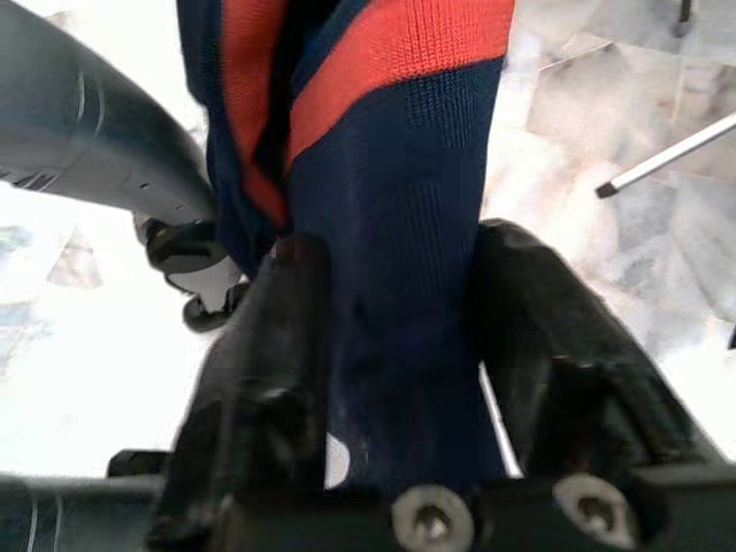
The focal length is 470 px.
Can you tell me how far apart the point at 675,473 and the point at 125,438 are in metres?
0.83

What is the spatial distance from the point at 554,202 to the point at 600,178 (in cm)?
11.6

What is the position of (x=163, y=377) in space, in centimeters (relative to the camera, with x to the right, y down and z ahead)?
(-33.9, 17.9, 76.0)

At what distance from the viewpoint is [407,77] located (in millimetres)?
70

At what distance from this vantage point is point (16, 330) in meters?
0.77

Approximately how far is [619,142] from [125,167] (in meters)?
0.96

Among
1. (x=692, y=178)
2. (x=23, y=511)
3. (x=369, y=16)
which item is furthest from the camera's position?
(x=692, y=178)

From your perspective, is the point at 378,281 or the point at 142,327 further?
the point at 142,327

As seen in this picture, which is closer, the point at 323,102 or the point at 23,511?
the point at 323,102

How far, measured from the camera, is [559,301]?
6.5 cm

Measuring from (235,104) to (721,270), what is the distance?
105.4 centimetres

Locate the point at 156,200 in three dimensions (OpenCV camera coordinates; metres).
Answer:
(-0.171, -0.055, 0.371)

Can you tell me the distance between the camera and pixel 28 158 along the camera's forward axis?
27.6 centimetres

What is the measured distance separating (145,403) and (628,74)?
1.17 meters

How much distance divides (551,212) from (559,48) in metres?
0.41

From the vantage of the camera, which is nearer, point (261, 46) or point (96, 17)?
point (261, 46)

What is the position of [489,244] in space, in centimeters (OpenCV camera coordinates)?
(2.0, -0.4, 7.8)

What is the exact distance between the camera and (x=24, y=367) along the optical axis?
0.76 meters

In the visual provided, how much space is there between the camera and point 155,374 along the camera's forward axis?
761 mm

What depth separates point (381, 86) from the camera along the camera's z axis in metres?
0.07

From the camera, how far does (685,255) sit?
89.2 centimetres

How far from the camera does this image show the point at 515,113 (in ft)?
3.18

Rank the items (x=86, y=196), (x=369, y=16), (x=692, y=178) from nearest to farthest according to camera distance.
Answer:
(x=369, y=16)
(x=86, y=196)
(x=692, y=178)
